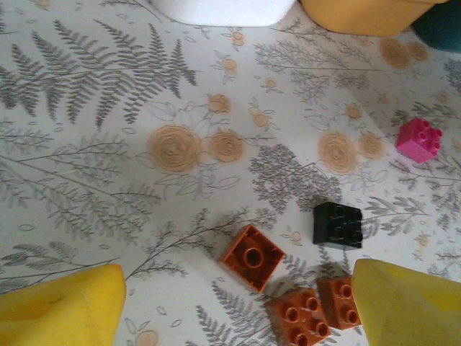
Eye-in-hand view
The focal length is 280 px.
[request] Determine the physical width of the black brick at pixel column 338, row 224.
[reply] 36 mm or so.
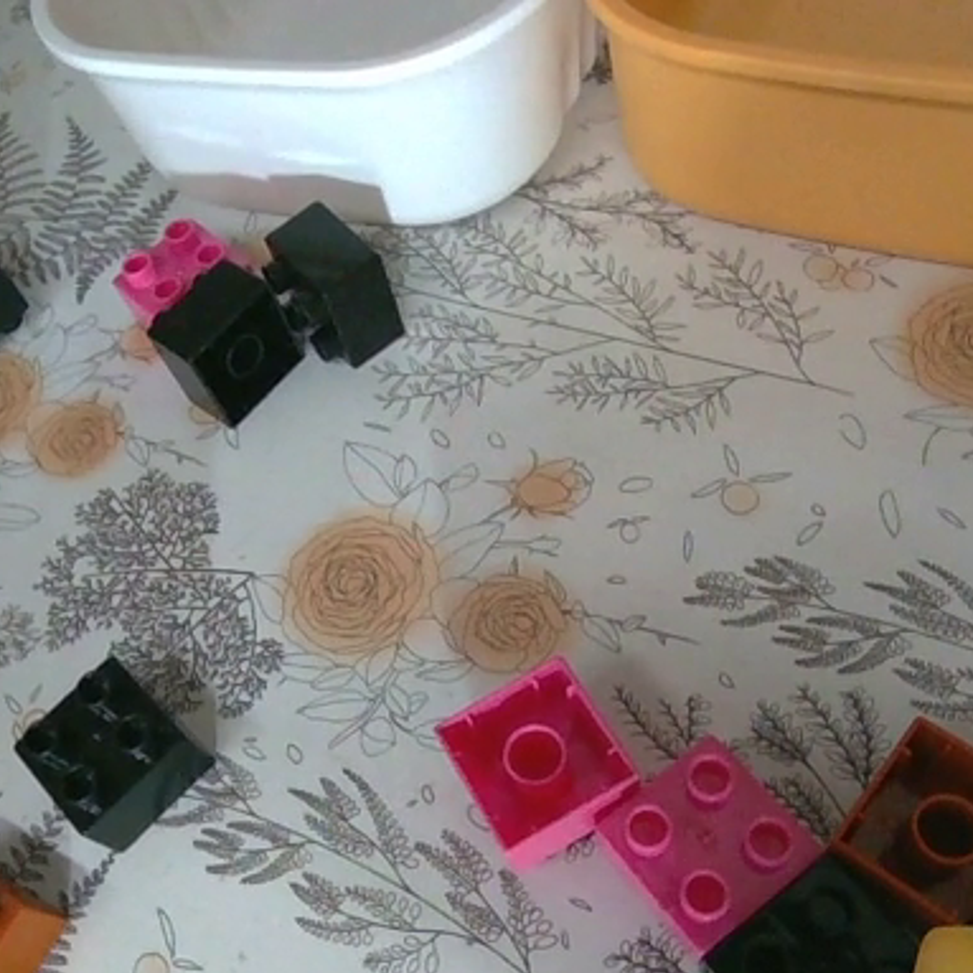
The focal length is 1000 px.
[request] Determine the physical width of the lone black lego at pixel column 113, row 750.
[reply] 31 mm or so.
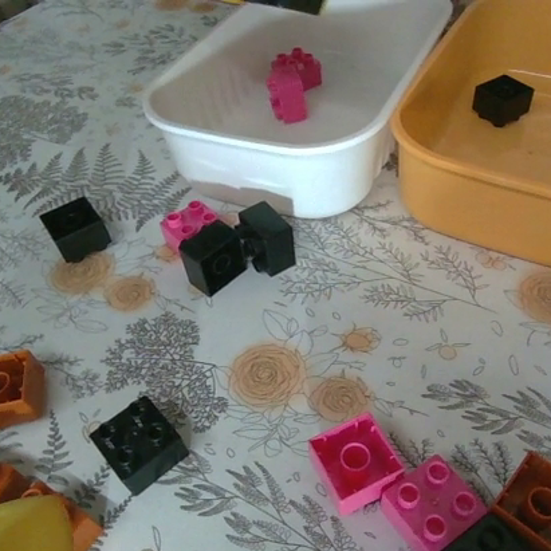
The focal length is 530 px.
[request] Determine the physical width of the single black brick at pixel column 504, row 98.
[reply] 43 mm or so.
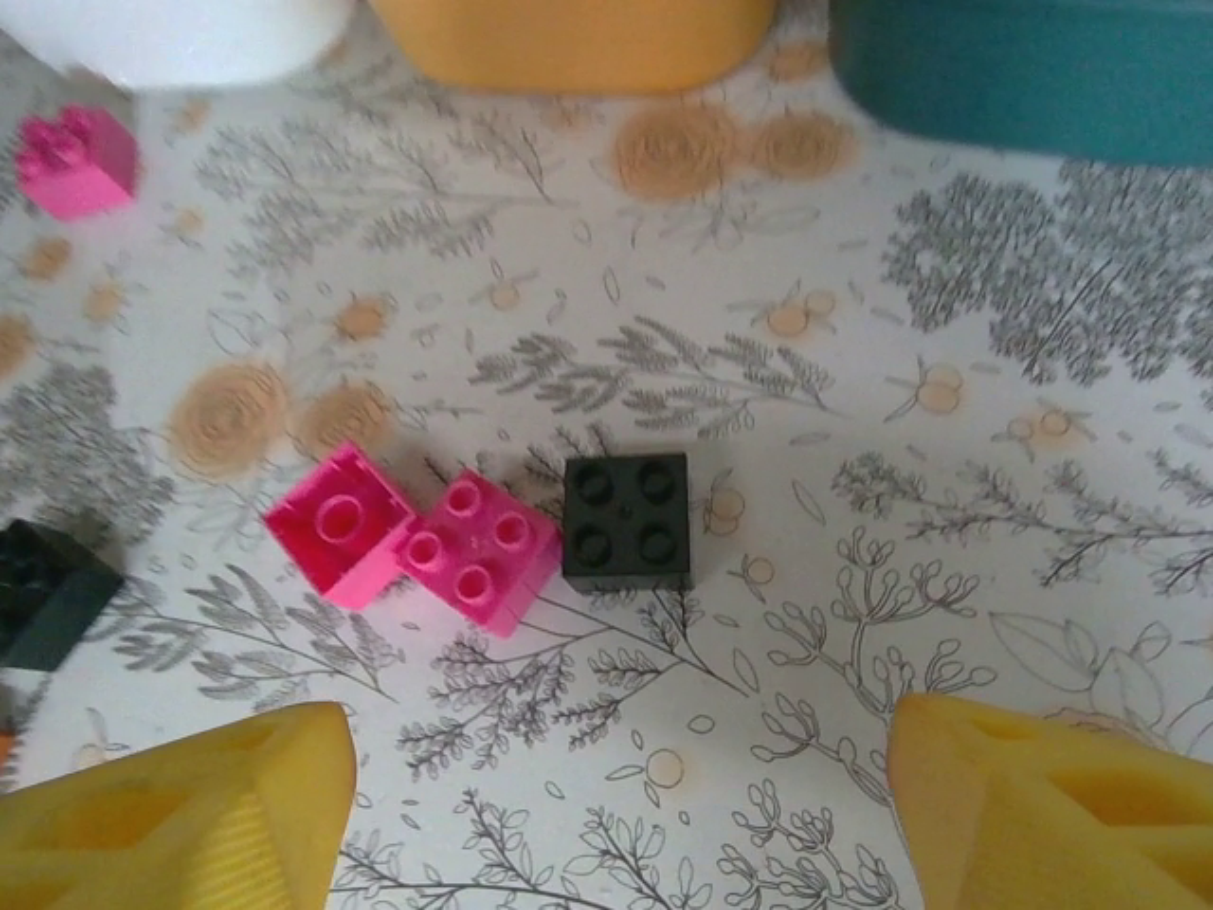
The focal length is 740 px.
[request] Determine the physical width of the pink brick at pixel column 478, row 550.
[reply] 35 mm or so.
